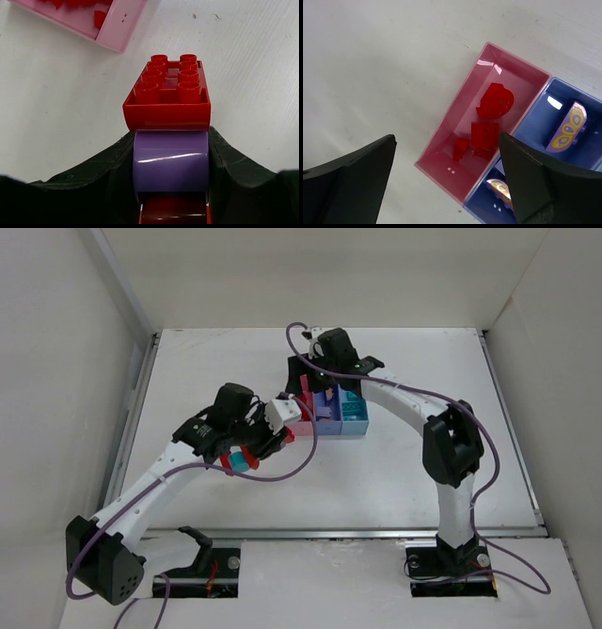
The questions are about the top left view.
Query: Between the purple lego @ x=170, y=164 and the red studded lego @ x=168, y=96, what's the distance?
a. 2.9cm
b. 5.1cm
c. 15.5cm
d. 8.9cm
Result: a.
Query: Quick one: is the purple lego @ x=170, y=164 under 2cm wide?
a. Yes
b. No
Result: b.
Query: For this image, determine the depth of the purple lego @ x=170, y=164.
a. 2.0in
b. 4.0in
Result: b.
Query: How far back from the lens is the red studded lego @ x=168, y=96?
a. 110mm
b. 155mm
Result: a.
